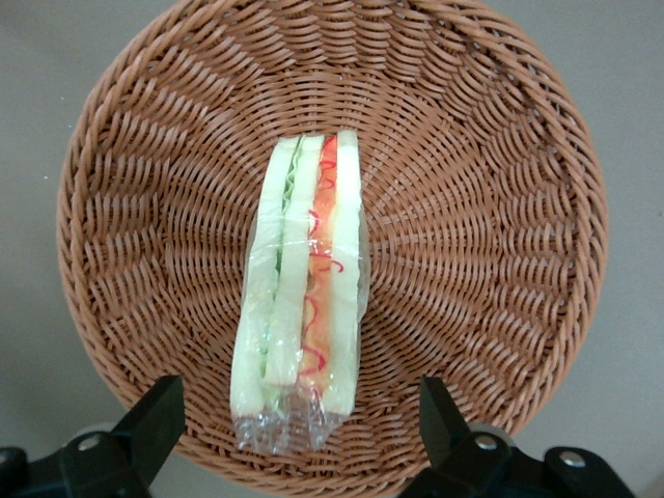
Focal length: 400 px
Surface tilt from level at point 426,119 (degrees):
6 degrees
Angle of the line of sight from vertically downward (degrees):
10 degrees
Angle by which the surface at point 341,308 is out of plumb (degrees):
48 degrees
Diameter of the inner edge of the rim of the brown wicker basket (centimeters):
27 centimetres
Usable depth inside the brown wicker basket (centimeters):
4 centimetres
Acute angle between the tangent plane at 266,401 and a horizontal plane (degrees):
19 degrees
